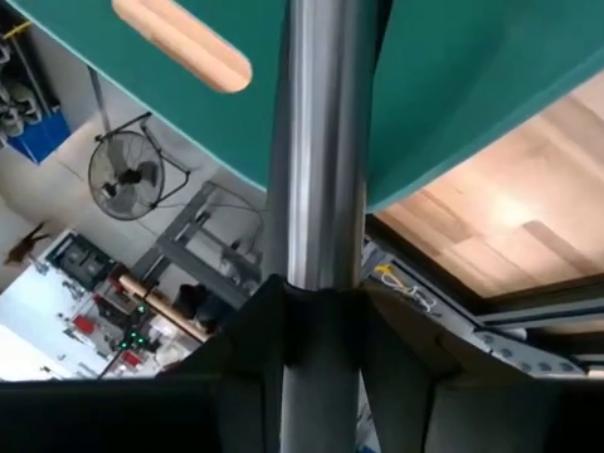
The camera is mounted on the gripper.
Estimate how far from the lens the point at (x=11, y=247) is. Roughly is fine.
414cm

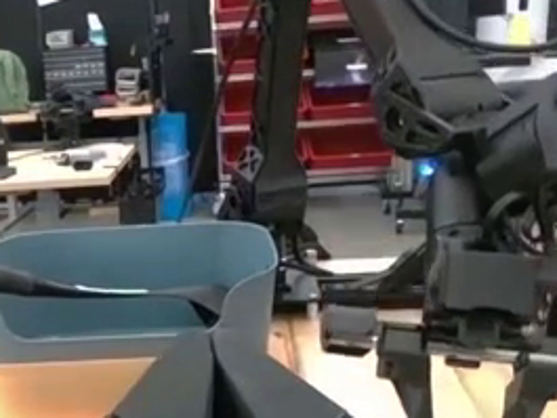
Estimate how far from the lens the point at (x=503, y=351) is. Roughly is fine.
43cm

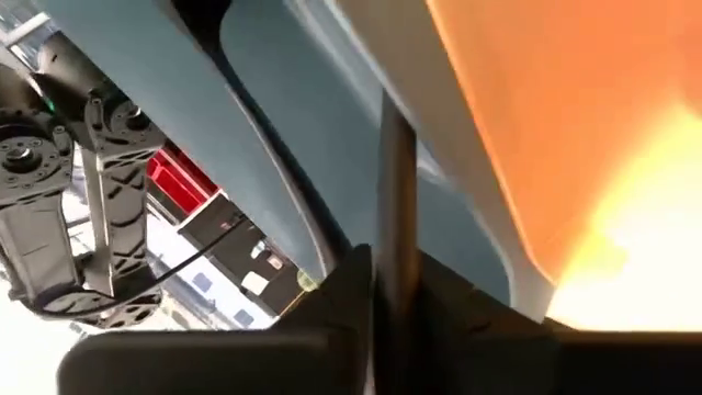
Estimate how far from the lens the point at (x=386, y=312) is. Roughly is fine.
8cm

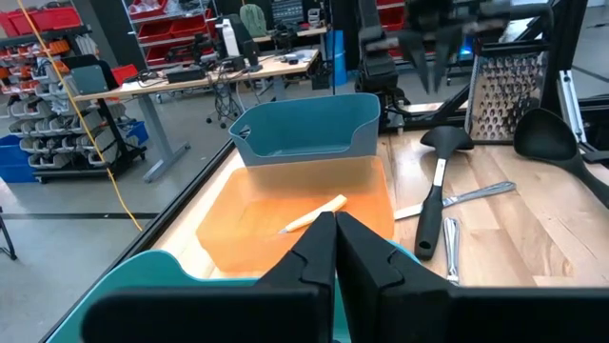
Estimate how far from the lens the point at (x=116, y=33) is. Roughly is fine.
389cm

